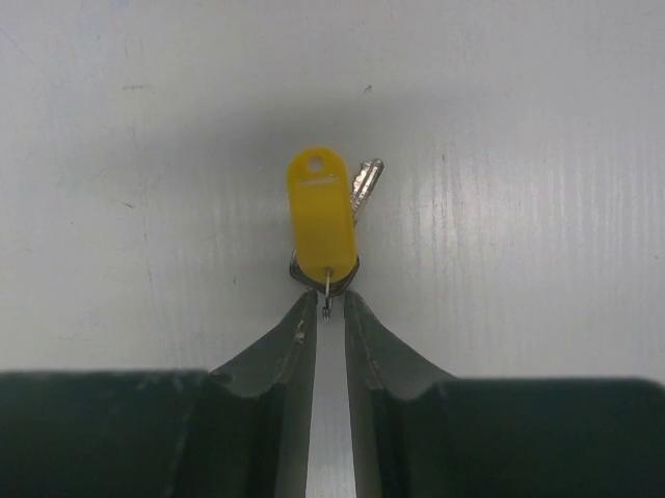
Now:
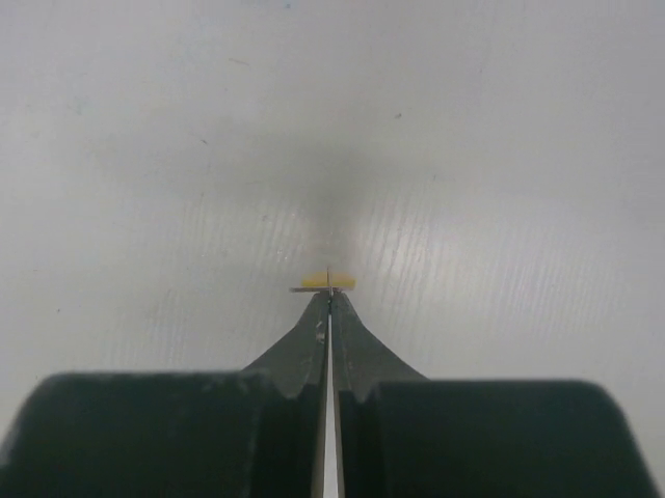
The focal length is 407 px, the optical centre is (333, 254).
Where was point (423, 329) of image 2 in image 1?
[488, 365]
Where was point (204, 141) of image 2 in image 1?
[131, 207]
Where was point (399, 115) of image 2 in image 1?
[371, 88]
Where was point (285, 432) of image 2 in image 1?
on the gripper
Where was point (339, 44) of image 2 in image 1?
[258, 17]
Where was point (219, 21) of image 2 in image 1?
[96, 44]
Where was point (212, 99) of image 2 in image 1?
[122, 149]
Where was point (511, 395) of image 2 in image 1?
on the gripper
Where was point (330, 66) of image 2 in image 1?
[257, 53]
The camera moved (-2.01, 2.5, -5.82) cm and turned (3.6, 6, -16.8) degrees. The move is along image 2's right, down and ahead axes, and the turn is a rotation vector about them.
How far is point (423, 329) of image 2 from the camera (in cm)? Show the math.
Same point in image 1: (488, 365)
Lens distortion: small
Without the rotation = (488, 365) rotated by (-3.6, -6, 16.8) degrees = (403, 423)
Disparity in y = 423 - 329 = 94 px
Pixels from centre = 423 - 254 = 169 px
Depth = (focal length * move down - pixels from centre * move ahead) / disparity = (407 * 2.5 - 169 * (-5.82)) / 94 = (1017.5 - (-983.58)) / 94 = 2001.08 / 94 = 21.3 cm
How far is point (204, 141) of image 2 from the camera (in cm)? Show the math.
Same point in image 1: (131, 207)
Lens distortion: small
Without the rotation = (131, 207) rotated by (-3.6, -6, 16.8) degrees = (98, 165)
Disparity in x = 98 - 204 = -106 px
Pixels from centre = 98 - 333 = -235 px
Depth = (focal length * move right - pixels from centre * move ahead) / disparity = (407 * (-2.01) - (-235) * (-5.82)) / (-106) = (-818.07 - 1367.7) / (-106) = -2185.77 / (-106) = 20.6 cm
